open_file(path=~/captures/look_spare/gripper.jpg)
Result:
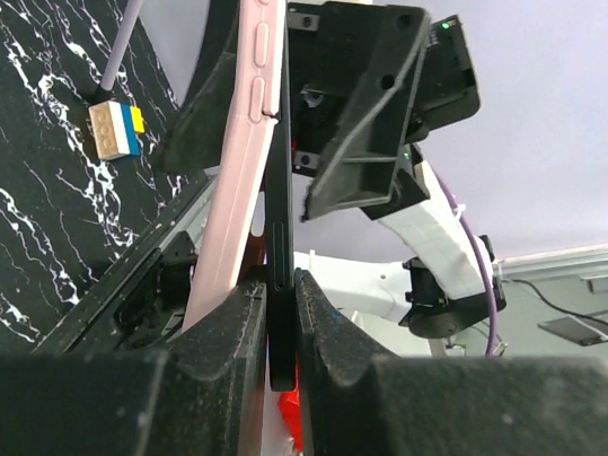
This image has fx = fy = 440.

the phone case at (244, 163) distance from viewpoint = 4.6 inches
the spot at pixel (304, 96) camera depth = 10.4 inches
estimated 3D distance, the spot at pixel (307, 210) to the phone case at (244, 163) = 2.8 inches
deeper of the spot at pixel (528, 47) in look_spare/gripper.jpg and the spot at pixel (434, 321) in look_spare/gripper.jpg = The spot at pixel (528, 47) in look_spare/gripper.jpg
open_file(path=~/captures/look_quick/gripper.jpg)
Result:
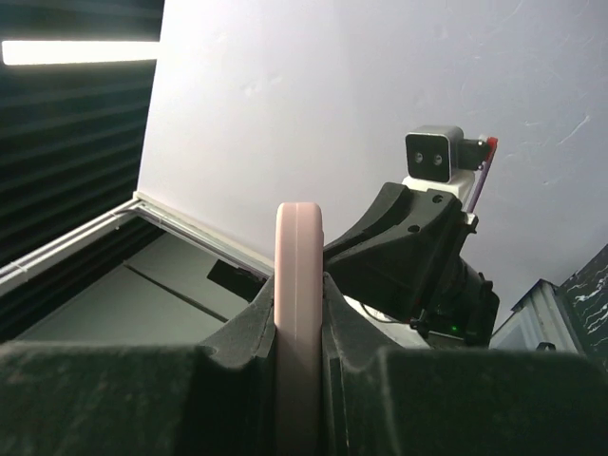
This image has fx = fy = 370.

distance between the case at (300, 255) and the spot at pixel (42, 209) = 108.3 inches
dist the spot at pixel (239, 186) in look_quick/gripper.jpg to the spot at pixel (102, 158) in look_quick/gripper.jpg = 85.1 inches
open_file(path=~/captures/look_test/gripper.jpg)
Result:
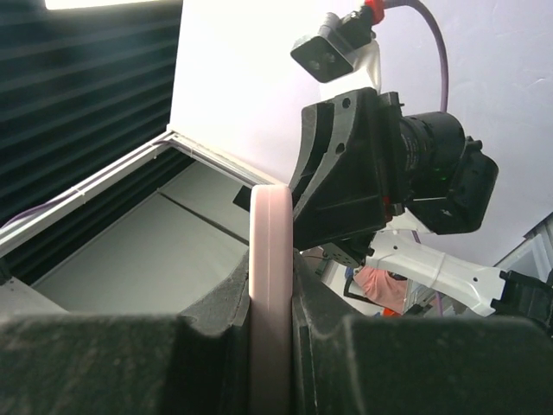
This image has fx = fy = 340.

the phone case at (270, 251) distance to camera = 3.6 inches
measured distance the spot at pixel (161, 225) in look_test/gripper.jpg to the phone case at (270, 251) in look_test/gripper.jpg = 131.6 inches
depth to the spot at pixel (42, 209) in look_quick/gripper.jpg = 90.7 inches
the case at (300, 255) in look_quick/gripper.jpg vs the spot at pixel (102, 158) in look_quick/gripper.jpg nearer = The case at (300, 255) in look_quick/gripper.jpg
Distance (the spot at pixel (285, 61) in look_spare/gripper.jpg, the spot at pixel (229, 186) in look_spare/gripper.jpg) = 1.5 inches
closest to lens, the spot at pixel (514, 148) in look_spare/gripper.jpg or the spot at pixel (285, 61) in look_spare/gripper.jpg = The spot at pixel (285, 61) in look_spare/gripper.jpg
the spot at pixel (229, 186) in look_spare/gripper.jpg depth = 4.6 inches
